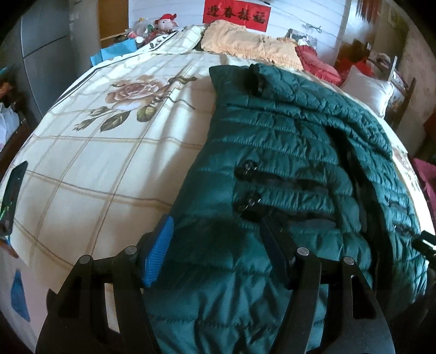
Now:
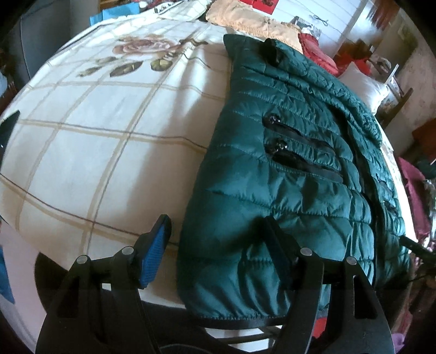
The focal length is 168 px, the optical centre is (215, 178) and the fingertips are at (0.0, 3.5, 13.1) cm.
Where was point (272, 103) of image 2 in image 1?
[251, 146]
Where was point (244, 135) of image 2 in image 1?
[205, 198]
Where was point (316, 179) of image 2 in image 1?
[294, 235]
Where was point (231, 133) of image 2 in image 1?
[190, 198]
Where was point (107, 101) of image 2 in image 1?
[96, 159]
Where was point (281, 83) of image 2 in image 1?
[268, 114]
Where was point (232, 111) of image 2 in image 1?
[198, 170]
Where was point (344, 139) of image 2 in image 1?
[342, 167]
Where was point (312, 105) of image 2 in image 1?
[303, 133]
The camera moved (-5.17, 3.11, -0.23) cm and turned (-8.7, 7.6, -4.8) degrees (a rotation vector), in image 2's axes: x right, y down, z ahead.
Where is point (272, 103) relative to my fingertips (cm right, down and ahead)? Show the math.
Same point in image 1: (251, 146)
Lens distortion: too large to triangulate
Estimated depth: about 19.1 cm
Right of the camera: about 7.3 cm
Down from the camera: about -9.5 cm
Offset = (right, down, depth) - fingertips = (7.3, -9.5, 19.1) - (0.0, 3.5, 13.1) = (7.3, -13.0, 6.0) cm
Would the fingertips close on that exact spot? no
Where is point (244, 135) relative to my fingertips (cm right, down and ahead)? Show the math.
Same point in image 1: (205, 198)
Lens distortion: small
With the camera's turn undone = (205, 198) rotated by (8.7, -7.6, 4.8) degrees = (182, 171)
Parallax in x = 182 - 244 = -62 px
Pixels from centre = 182 - 215 = -33 px
Depth = (focal length * move right - pixels from centre * move ahead) / parallax = (168 * (-5.17) - (-33) * (-0.23)) / (-62) = (-868.56 - 7.59) / (-62) = -876.15 / (-62) = 14.1 cm
Right of the camera = (x - centre x) * depth / focal length = (244 - 215) * 14.1 / 168 = 2.4 cm
Down from the camera = (y - centre y) * depth / focal length = (135 - 178) * 14.1 / 168 = -3.6 cm
Offset = (right, down, depth) - fingertips = (2.4, -3.6, 14.1) - (0.0, 3.5, 13.1) = (2.4, -7.1, 1.0) cm
Would the fingertips close on that exact spot? no
